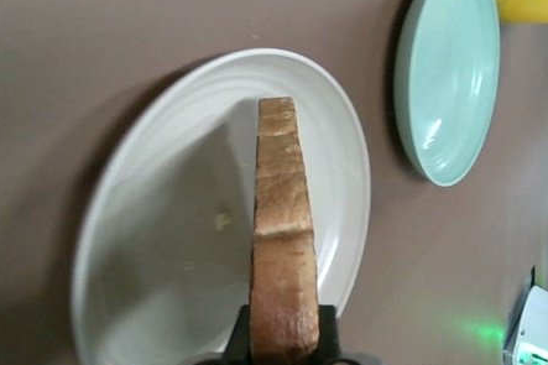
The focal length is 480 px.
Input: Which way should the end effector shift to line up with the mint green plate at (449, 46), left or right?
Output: Should be right.
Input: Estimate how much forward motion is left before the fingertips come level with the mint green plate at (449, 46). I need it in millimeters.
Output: Still 290 millimeters.
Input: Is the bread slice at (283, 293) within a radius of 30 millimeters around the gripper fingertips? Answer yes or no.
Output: no
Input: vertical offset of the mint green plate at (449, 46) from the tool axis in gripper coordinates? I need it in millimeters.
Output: It's 134 millimeters up.
